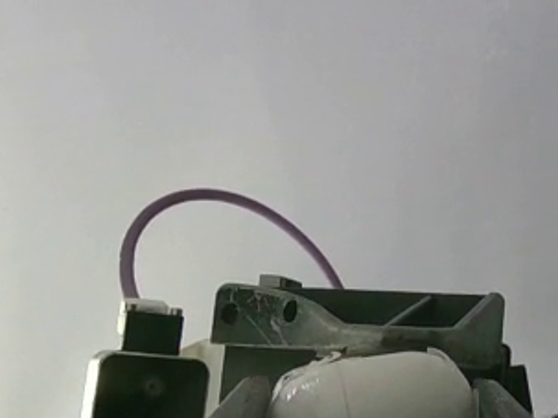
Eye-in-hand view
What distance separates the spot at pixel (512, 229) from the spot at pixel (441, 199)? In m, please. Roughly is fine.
approx. 0.08 m
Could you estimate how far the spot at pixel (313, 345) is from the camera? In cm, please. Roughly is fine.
approx. 21 cm
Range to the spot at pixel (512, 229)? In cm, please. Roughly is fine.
approx. 73 cm
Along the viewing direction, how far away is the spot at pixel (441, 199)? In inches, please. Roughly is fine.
approx. 29 in
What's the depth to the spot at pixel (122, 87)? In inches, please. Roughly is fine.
approx. 31 in
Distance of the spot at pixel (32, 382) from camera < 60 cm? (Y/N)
N
